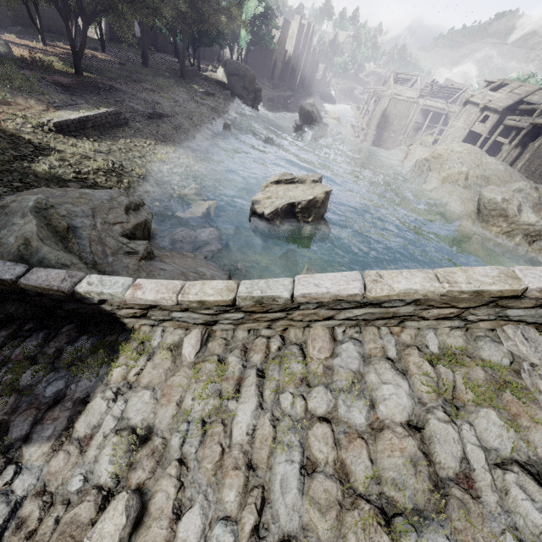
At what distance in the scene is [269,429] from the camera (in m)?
2.52

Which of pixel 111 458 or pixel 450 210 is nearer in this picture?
pixel 111 458

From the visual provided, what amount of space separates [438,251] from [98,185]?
16519mm

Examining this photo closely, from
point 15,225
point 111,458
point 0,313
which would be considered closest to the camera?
point 111,458

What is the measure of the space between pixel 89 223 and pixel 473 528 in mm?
6947

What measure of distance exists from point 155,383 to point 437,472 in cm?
280

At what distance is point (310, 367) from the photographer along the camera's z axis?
2938mm

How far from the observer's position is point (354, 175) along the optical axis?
2352 centimetres

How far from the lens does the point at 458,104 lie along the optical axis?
5153 centimetres

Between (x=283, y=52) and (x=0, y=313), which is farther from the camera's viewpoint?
(x=283, y=52)

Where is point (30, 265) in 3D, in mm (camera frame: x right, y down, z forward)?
(-3499, -80, 3949)

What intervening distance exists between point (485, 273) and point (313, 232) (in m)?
8.43

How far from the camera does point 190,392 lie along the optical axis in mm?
2986

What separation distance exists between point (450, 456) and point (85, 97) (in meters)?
17.9

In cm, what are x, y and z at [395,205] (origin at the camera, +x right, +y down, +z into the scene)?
(913, -483, 1994)

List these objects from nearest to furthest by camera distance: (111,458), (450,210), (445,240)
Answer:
(111,458) → (445,240) → (450,210)

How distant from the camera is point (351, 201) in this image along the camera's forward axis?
711 inches

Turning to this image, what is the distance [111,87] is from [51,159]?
1077cm

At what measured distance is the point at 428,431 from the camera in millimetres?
2297

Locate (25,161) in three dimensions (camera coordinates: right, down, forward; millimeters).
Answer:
(-6955, -3111, 7688)

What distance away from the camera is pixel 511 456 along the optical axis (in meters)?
2.09

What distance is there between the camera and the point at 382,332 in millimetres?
3125

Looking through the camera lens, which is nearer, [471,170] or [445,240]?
[445,240]
